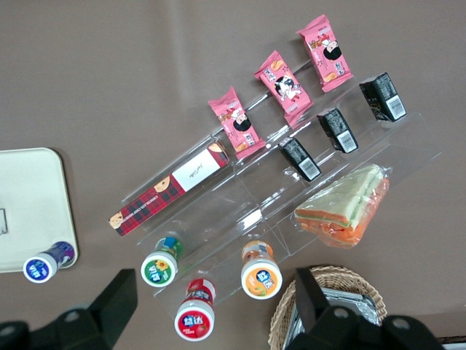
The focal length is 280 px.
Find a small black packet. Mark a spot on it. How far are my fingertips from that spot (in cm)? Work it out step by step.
Where the fingertips would meet: pixel (218, 271), depth ≈ 15.5 cm
Small black packet: pixel (290, 147), depth ≈ 43.7 cm
Ahead = object depth − fingertip depth = 43.7 − 15.5 = 28.2 cm
Right of the fingertips ≈ 9.4 cm
Down from the fingertips ≈ -9.6 cm
Total distance = √(ahead² + right² + down²) = √(28.2² + 9.4² + (-9.6)²) = 31.2 cm
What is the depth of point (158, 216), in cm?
59.6
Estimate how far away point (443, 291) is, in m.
0.633
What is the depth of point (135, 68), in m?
0.556
